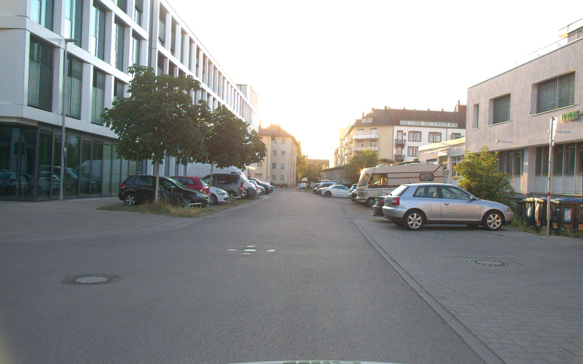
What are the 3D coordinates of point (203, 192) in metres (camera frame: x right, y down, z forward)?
(-4.37, 0.60, 23.02)

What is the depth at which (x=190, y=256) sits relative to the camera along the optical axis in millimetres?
9605

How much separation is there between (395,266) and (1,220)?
39.9 ft

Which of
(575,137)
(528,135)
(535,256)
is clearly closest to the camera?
(535,256)

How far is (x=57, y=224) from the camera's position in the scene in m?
14.6

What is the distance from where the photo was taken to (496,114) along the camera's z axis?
1322 inches

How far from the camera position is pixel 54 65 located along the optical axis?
22483 millimetres

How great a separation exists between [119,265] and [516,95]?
28.1 meters

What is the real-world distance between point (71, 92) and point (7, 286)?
19.7 metres

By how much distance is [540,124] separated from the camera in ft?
90.0

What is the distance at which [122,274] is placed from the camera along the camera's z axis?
25.1 ft

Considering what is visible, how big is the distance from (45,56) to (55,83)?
117 cm

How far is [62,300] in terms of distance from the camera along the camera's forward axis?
6.01 m

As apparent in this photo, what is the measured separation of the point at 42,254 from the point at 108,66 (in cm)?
2039

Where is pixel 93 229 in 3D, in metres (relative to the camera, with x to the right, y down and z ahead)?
(-5.84, 1.39, 14.09)

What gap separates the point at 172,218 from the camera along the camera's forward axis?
1790cm

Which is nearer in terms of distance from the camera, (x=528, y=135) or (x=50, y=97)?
(x=50, y=97)

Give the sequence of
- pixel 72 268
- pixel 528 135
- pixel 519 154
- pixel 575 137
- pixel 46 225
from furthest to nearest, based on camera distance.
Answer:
pixel 519 154
pixel 528 135
pixel 575 137
pixel 46 225
pixel 72 268

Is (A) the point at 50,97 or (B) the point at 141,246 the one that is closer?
(B) the point at 141,246

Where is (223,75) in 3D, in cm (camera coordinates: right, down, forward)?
(-923, -1269, 6263)

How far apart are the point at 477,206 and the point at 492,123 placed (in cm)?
2027

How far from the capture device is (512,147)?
31.3 metres

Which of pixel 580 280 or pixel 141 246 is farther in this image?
pixel 141 246
